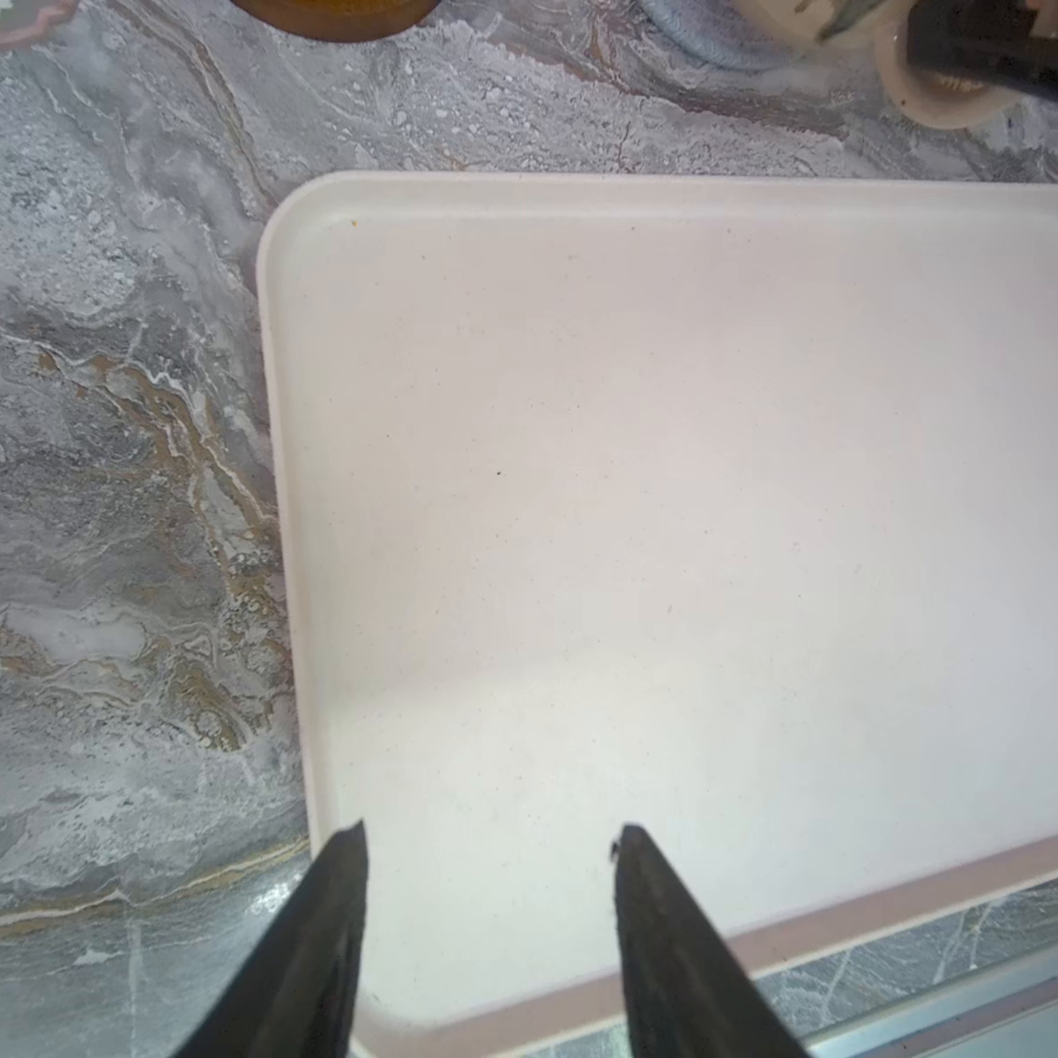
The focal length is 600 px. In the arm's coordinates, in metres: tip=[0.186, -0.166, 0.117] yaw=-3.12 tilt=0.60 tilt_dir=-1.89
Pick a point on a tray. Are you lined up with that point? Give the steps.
Tray: pixel (730, 526)
Where the gripper would land if it went straight down: (412, 715)
Offset right in the picture ≈ 0.122 m
Offset up in the picture ≈ 0.060 m
Picture right, in the arm's axes = (cos(yaw), sin(yaw)) = (cos(-3.12), sin(-3.12)) = (-1.000, -0.022)
Picture up, in the arm's axes = (-sin(yaw), cos(yaw)) = (0.022, -1.000)
Move = offset right * picture right + offset up * picture up = 0.122 * (-1.000, -0.022) + 0.060 * (0.022, -1.000) = (-0.121, -0.063) m
Target = tip + move = (0.186, -0.166) + (-0.121, -0.063) = (0.065, -0.229) m
Length of the move = sqrt((-0.121)^2 + (-0.063)^2) = 0.136 m
Lined up (within 0.02 m)? 0.136 >= 0.02, so no
